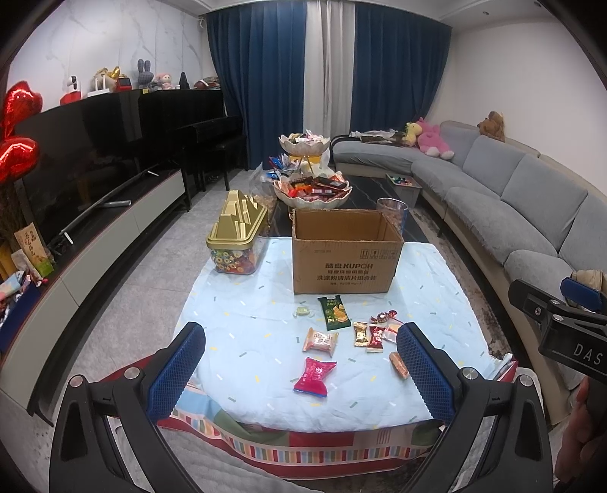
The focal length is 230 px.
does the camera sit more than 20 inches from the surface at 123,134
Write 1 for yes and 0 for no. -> 1
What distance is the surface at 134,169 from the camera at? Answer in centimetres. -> 139.5 centimetres
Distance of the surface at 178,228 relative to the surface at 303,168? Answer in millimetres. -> 1112 millimetres
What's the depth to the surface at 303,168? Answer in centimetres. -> 112.3 centimetres
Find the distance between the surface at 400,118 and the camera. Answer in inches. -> 92.0 inches
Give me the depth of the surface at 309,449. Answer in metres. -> 0.352 metres
